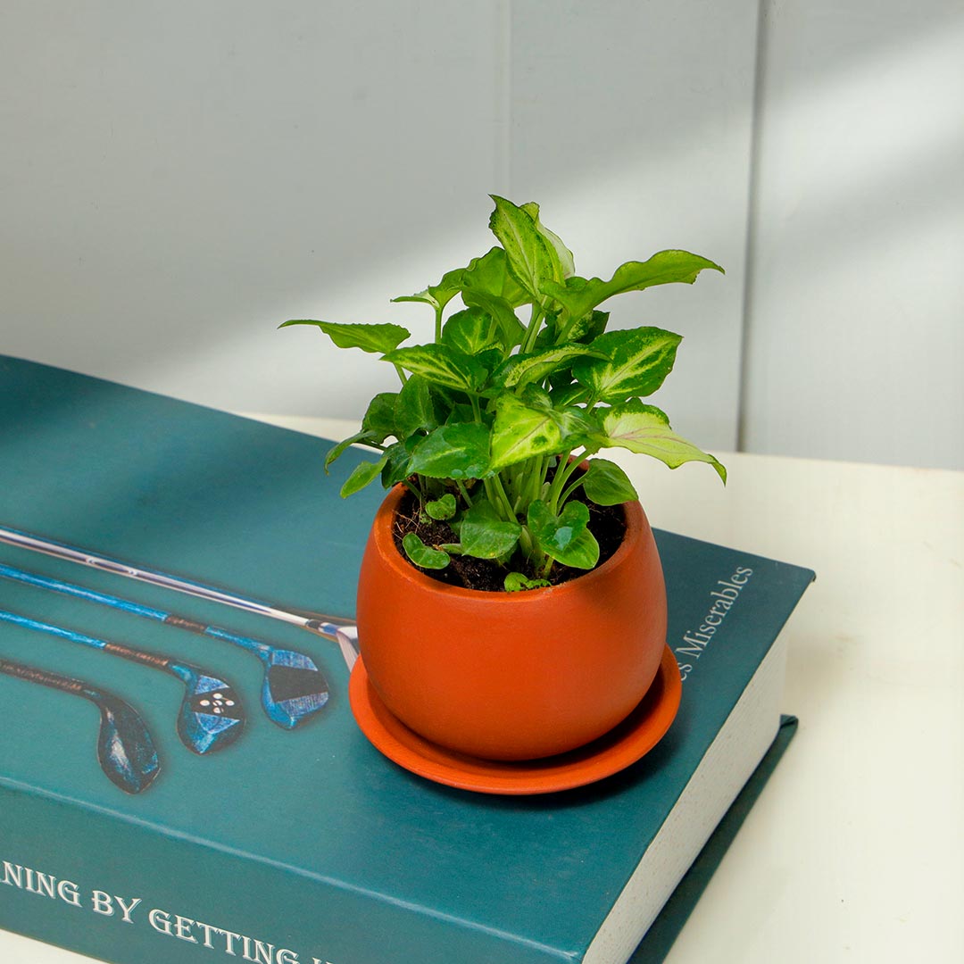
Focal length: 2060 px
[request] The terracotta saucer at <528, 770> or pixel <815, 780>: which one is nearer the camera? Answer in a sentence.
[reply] The terracotta saucer at <528, 770> sits closer.
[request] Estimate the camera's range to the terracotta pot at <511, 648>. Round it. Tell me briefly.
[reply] Maybe 23 in.
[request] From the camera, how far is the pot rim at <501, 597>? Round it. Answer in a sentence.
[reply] That's 23 in.
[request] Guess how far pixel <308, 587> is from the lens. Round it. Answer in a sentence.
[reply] It's roughly 29 in from the lens.
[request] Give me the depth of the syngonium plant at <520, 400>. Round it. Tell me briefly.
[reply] Around 22 in.
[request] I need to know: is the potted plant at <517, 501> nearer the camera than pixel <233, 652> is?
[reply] Yes.
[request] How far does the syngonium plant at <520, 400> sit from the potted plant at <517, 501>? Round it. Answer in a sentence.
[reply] They're about 2 in apart.
